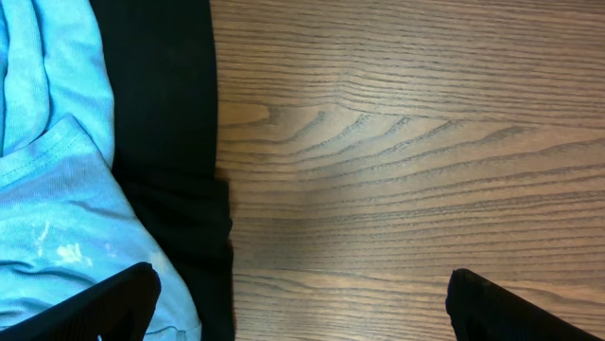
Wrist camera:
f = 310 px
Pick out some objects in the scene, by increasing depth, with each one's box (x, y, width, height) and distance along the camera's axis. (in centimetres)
- light blue cloth: [0, 0, 201, 341]; 19.6 cm
- black cloth: [91, 0, 143, 341]; 20.6 cm

